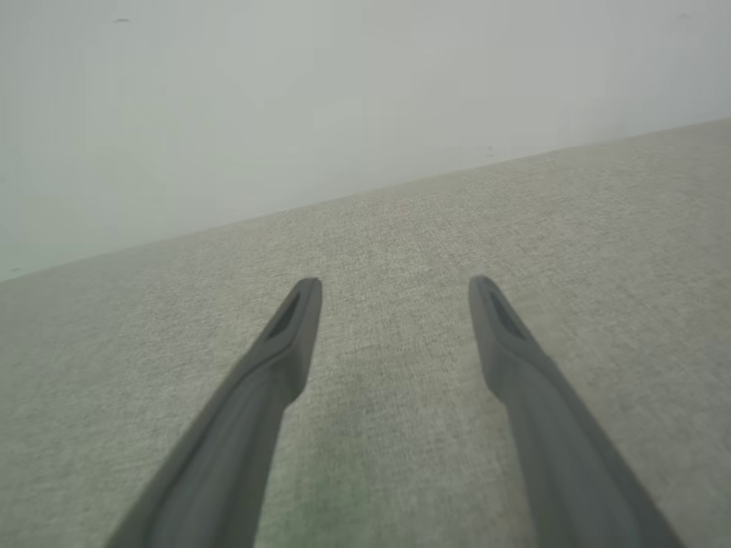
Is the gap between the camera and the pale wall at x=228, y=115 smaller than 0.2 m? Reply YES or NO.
NO
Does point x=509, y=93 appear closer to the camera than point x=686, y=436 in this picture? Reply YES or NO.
NO
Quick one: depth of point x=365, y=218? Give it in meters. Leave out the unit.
0.260
